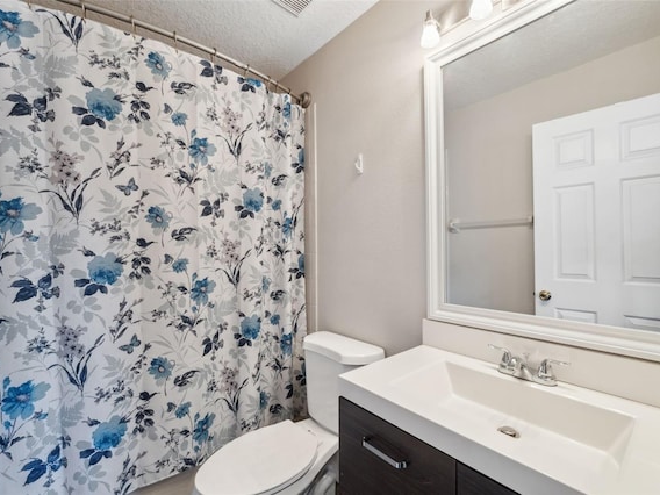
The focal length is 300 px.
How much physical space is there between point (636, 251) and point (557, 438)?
0.51 meters

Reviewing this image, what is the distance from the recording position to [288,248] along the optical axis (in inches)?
68.7

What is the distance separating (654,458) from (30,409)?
167cm

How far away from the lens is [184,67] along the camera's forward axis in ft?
4.55

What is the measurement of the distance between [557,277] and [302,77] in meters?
1.70

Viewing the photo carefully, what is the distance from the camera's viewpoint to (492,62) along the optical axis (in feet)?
3.34

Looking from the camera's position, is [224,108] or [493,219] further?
[224,108]

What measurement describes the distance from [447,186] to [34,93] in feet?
4.81

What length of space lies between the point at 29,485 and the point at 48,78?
139 cm

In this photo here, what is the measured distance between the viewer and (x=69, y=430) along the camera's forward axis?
115 centimetres

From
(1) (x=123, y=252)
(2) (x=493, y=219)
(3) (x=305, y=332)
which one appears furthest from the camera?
(3) (x=305, y=332)

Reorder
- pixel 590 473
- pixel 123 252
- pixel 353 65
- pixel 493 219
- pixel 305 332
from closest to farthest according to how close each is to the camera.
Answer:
pixel 590 473 → pixel 493 219 → pixel 123 252 → pixel 353 65 → pixel 305 332

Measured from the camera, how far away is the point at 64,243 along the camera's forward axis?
114cm

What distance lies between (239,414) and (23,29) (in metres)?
1.71

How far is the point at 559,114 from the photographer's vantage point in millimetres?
872

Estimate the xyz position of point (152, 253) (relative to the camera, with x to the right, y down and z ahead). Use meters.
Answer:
(-0.73, 0.03, 1.31)

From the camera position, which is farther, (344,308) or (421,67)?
(344,308)

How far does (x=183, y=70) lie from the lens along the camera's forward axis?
1.38 m

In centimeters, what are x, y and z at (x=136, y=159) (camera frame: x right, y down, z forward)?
(-77, -35, 127)

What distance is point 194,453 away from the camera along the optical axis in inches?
55.1

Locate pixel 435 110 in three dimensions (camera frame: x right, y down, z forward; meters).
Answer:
(0.40, -0.52, 1.14)

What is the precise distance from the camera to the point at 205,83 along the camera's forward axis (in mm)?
1439

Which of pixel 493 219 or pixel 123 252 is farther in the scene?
pixel 123 252
